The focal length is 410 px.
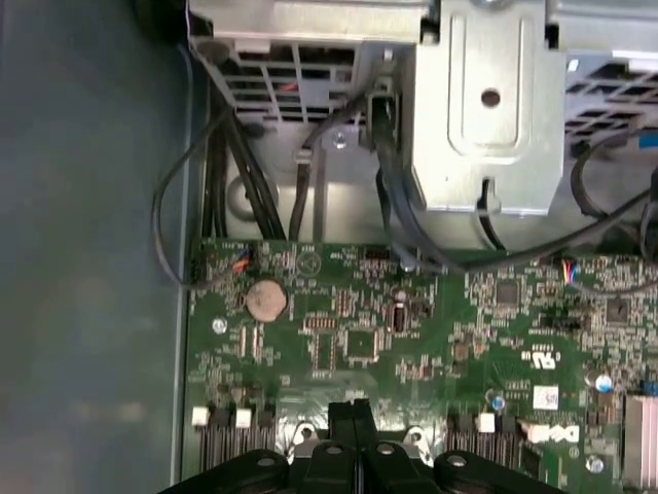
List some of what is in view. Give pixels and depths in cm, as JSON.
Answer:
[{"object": "metal drive cage", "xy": [488, 103], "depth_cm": 12.8}]

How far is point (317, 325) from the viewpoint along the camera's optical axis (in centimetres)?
20.8

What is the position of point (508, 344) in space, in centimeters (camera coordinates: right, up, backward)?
(9.3, -4.8, -20.8)

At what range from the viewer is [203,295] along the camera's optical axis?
0.682 feet

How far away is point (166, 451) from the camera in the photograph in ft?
0.628

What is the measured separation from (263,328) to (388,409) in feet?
0.247

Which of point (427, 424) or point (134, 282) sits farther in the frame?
point (427, 424)

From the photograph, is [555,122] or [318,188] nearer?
[555,122]

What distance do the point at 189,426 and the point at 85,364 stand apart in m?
0.097

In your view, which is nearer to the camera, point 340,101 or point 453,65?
point 453,65

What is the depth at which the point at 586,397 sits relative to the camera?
0.208 m

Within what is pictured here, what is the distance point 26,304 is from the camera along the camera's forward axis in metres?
0.096

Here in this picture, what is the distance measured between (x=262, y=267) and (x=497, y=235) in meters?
0.127

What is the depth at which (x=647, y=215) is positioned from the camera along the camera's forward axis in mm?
202

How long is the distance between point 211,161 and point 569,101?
17.4 centimetres

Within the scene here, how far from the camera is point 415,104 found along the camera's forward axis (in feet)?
0.418

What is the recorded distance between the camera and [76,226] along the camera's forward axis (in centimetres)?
11.6

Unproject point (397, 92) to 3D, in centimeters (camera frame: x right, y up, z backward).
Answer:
(2.5, 5.7, -14.6)
